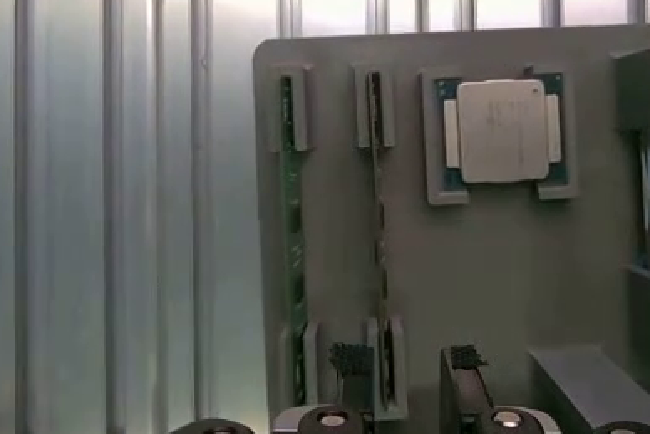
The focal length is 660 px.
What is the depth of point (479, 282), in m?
0.288
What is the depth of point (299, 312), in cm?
27.6
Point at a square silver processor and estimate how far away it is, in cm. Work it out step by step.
Position in the image: (501, 116)
Edges: (500, 80), (506, 181)
Size in the image = sqrt((506 - 500)**2 + (181 - 80)**2) = 101 px
Real size ~ 4.2 cm
Depth = focal length * real size / size in the image = 660 * 4.2 / 101 = 27.4 cm
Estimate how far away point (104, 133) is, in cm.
29.2
